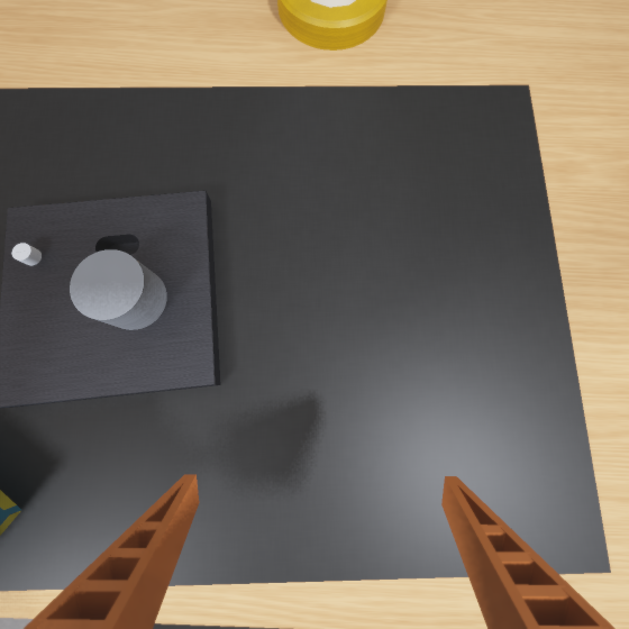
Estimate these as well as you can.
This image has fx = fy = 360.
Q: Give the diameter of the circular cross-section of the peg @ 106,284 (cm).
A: 4.1
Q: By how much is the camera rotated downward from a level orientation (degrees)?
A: 78
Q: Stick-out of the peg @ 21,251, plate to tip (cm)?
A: 1.0
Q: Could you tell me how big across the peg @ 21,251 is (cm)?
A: 1.2
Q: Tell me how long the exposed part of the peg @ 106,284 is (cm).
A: 3.3
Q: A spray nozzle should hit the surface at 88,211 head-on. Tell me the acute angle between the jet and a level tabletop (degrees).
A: 90
